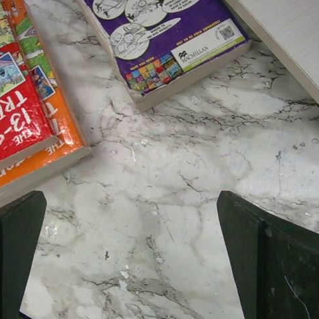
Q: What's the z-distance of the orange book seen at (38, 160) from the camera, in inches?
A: 10.4 in, roughly.
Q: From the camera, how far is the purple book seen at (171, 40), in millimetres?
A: Roughly 292 mm from the viewpoint.
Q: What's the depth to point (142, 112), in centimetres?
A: Roughly 30.8 cm from the viewpoint.
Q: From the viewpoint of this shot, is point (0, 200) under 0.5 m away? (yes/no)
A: yes
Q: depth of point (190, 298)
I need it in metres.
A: Estimated at 0.271 m.
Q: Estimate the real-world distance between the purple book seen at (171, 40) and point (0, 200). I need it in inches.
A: Just about 9.5 in.
